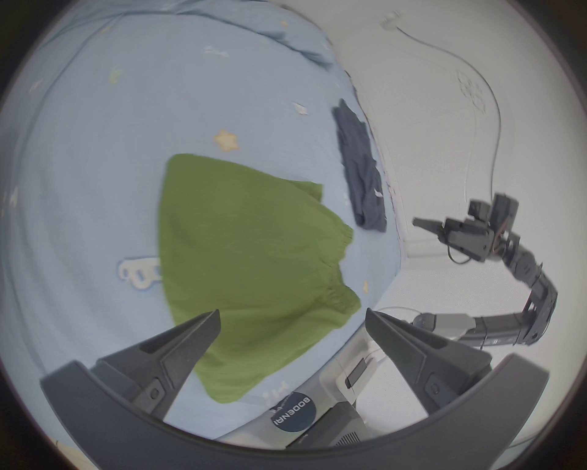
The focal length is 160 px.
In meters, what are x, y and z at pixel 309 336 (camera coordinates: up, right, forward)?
(-0.127, 0.021, 0.177)

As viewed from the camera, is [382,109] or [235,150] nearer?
[235,150]

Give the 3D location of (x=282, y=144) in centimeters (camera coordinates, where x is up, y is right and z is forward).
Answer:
(16.5, -1.8, 26.6)

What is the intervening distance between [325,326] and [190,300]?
0.550 feet

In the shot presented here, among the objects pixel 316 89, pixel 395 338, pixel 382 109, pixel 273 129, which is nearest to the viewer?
pixel 395 338

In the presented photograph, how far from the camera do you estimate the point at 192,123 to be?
165mm

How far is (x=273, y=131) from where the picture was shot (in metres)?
0.25

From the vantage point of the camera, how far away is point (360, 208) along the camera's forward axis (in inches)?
15.83

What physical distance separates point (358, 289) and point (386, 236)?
289mm

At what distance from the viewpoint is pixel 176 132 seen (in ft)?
0.49

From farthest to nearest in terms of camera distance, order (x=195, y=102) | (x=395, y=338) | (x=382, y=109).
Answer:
(x=382, y=109) > (x=195, y=102) > (x=395, y=338)

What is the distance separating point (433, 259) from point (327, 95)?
0.80 meters

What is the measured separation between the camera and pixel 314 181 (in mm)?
310

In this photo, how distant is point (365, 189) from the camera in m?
0.43

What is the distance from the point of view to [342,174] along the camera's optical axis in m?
0.39

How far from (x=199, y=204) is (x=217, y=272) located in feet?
0.24

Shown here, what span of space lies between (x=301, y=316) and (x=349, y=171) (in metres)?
0.37

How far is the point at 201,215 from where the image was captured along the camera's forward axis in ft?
0.50

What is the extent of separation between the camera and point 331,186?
347 mm

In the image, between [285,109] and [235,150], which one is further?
[285,109]

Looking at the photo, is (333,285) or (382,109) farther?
(382,109)

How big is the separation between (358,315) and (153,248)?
1.442 ft

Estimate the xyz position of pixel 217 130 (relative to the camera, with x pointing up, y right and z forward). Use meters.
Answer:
(0.150, -0.108, 0.188)
